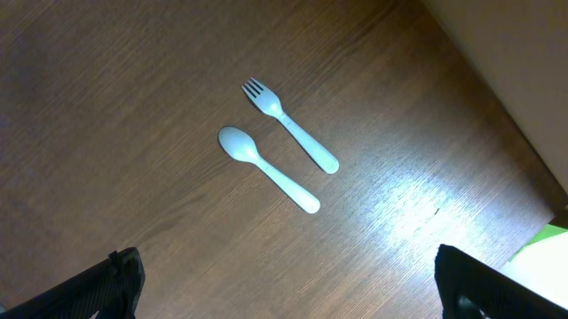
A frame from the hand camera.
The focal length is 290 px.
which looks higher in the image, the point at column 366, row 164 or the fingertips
the point at column 366, row 164
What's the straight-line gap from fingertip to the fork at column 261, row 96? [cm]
28.0cm
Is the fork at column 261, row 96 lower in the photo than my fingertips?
no
